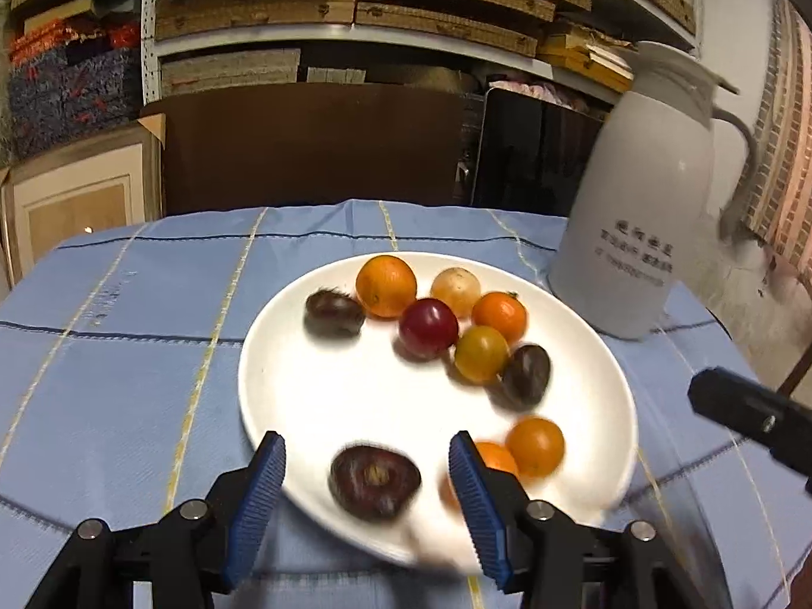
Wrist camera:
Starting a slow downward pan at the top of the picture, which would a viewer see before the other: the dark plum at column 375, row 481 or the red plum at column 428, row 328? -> the red plum
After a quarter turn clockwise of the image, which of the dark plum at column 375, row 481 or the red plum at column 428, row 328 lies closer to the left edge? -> the dark plum
